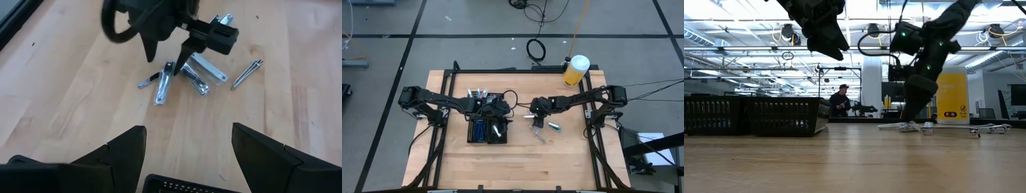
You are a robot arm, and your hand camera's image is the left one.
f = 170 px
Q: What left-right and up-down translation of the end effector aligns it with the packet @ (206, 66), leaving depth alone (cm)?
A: 5.1 cm to the right, then 0.2 cm up
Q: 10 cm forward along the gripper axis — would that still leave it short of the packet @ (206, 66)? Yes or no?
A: yes
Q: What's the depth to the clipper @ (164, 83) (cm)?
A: 29.2 cm
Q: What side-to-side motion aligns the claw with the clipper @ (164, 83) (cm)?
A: 2.4 cm to the left
